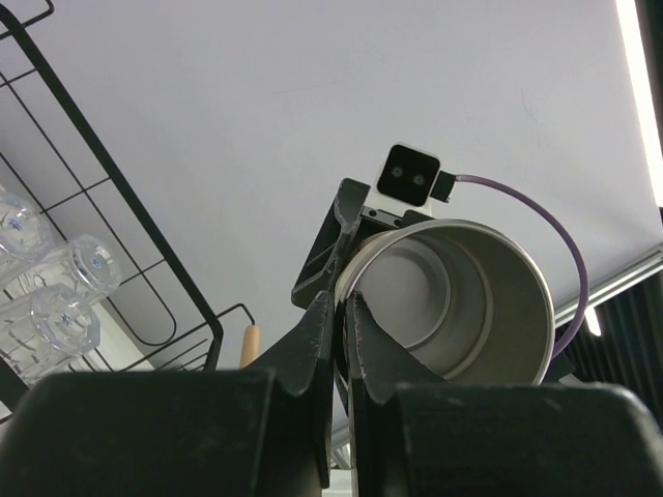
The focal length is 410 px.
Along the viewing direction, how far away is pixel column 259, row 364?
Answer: About 7.9 cm
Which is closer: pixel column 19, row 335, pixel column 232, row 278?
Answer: Pixel column 19, row 335
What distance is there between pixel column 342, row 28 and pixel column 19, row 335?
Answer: About 53.6 cm
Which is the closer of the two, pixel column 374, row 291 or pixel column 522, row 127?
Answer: Pixel column 374, row 291
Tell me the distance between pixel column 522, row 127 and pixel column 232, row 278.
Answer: About 54.2 cm
